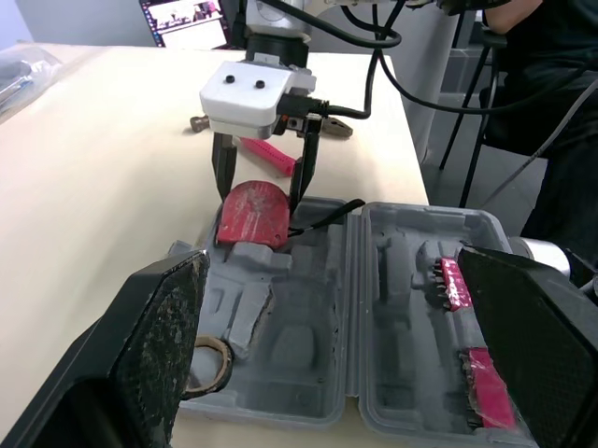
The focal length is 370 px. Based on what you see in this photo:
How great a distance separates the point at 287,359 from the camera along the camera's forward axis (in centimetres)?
22.6

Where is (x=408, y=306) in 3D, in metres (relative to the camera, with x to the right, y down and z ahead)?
(0.073, 0.055, 0.254)

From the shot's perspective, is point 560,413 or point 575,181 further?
point 575,181

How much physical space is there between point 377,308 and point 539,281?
191 mm

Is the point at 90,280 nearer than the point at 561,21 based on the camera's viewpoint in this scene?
Yes

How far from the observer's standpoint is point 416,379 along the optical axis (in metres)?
0.22

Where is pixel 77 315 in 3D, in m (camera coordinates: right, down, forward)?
(-0.163, 0.063, 0.262)

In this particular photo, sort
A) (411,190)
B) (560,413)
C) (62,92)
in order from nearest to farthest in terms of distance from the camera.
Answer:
(560,413) → (411,190) → (62,92)

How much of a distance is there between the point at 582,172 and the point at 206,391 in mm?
903

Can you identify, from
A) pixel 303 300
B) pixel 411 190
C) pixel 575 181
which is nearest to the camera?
pixel 303 300

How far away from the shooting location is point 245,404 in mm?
212

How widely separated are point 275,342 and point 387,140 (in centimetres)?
30.7

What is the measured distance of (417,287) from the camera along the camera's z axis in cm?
26.7

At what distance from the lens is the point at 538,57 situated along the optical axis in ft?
3.21

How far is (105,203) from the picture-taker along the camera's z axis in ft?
1.18

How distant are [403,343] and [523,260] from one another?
169 mm

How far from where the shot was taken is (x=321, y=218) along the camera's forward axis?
32.8 cm

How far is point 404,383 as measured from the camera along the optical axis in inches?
8.46

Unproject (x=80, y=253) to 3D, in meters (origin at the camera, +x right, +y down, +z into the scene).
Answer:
(-0.189, 0.022, 0.309)

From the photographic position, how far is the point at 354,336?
0.23 meters

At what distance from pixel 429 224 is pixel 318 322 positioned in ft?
0.46
